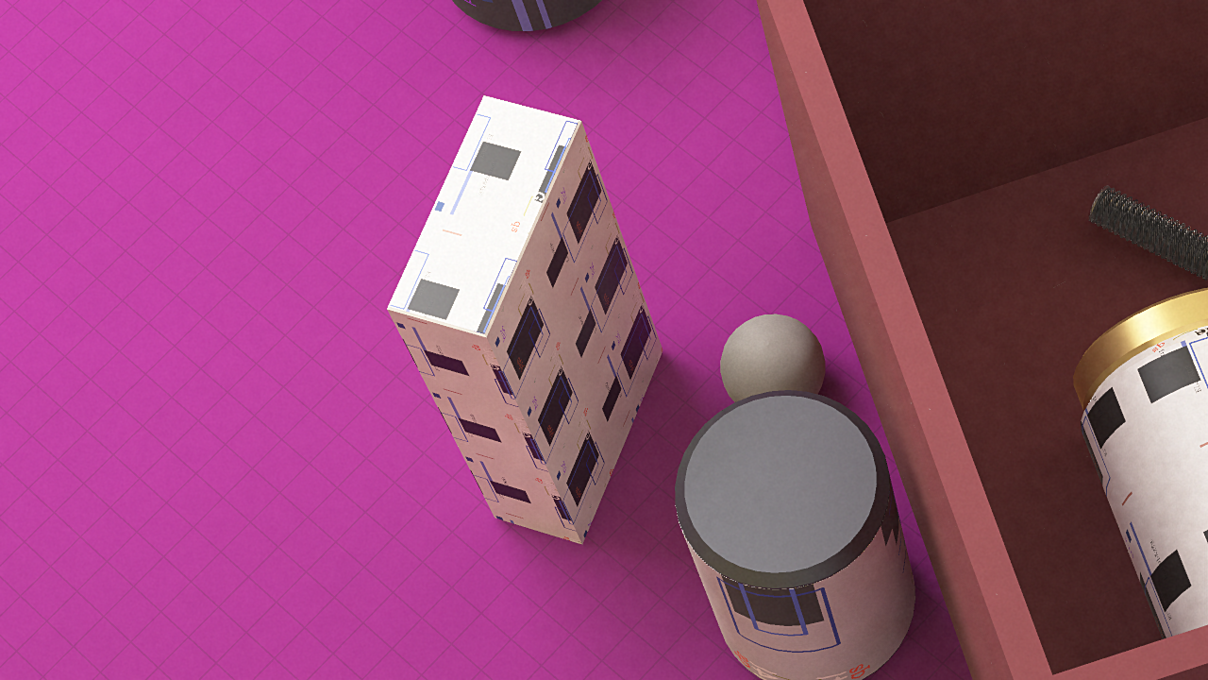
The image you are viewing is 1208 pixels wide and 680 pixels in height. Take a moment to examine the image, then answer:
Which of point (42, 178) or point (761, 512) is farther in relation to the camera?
point (42, 178)

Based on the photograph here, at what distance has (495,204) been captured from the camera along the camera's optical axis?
3.492 ft

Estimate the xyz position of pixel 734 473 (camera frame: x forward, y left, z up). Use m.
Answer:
(1.081, -0.045, -0.046)

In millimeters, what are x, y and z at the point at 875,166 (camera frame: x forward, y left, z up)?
(1196, -103, 66)

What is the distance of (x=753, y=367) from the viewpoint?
1.179 meters

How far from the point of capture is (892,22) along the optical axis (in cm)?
111.3

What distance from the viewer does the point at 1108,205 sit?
1.193 metres

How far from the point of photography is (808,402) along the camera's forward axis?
1088 millimetres

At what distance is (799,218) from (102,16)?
1.058ft

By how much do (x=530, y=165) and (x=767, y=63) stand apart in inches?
9.33

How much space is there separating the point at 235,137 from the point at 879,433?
1.000 ft

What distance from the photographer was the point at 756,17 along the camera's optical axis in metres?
1.292

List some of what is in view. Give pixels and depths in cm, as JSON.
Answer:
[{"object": "box", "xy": [529, 318], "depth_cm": 107.8}, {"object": "ball", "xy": [772, 358], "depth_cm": 117.8}]

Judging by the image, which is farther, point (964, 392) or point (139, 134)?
point (139, 134)

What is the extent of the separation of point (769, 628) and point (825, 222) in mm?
147

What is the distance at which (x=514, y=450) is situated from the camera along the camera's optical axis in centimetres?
113.2

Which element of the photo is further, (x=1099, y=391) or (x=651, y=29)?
(x=651, y=29)

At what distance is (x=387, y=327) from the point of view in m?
1.257
